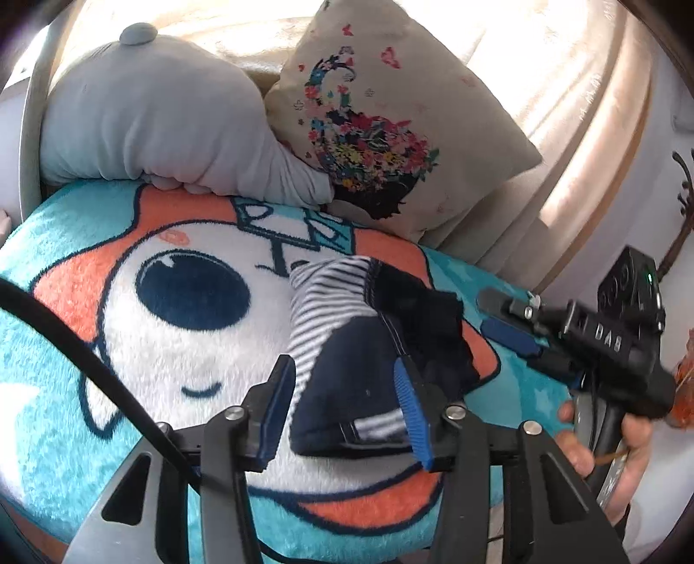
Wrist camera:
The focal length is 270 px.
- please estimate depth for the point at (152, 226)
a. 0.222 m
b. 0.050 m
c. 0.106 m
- a.
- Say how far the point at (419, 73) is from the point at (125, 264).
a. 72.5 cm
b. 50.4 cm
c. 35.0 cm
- c.
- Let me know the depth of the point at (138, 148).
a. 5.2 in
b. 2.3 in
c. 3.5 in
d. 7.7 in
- d.
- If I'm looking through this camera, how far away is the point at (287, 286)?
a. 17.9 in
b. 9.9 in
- b.
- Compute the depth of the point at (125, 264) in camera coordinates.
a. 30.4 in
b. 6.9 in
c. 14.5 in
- b.
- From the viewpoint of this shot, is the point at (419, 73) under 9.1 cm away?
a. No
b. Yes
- a.
